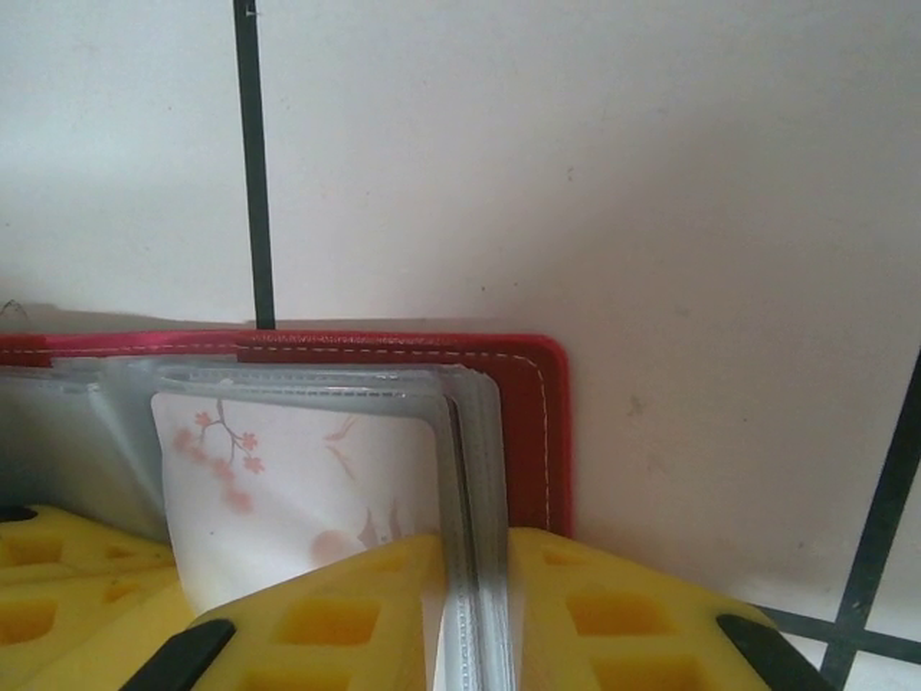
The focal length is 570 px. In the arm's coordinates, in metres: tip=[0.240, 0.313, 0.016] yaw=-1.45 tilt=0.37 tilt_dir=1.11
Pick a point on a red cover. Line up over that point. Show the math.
Red cover: pixel (528, 370)
Spot straight below the gripper: (472, 561)
Gap right in the picture ~ 0.008 m
Gap up in the picture ~ 0.031 m
Picture right, in the arm's axes = (cos(yaw), sin(yaw)) = (cos(-1.45), sin(-1.45)) = (0.121, -0.993)
Picture up, in the arm's axes = (-sin(yaw), cos(yaw)) = (0.993, 0.121)
Move = gap right * picture right + gap up * picture up = 0.008 * (0.121, -0.993) + 0.031 * (0.993, 0.121) = (0.032, -0.004) m
Goal = tip + move = (0.240, 0.313) + (0.032, -0.004) = (0.272, 0.309) m
Distance to move = sqrt(0.032**2 + (-0.004)**2) = 0.032 m
Lined up before the move (within 0.02 m)? 0.032 >= 0.02, so no
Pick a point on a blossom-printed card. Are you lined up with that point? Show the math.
Blossom-printed card: pixel (279, 490)
Spot straight below the gripper: (472, 561)
Gap right in the picture ~ -0.033 m
Gap up in the picture ~ 0.010 m
Picture right, in the arm's axes = (cos(yaw), sin(yaw)) = (cos(-1.45), sin(-1.45)) = (0.121, -0.993)
Picture up, in the arm's axes = (-sin(yaw), cos(yaw)) = (0.993, 0.121)
Move = gap right * picture right + gap up * picture up = -0.033 * (0.121, -0.993) + 0.010 * (0.993, 0.121) = (0.006, 0.034) m
Goal = tip + move = (0.240, 0.313) + (0.006, 0.034) = (0.246, 0.347) m
Distance to move = sqrt(0.006**2 + 0.034**2) = 0.035 m
Lined up (within 0.02 m)? 0.035 >= 0.02, so no
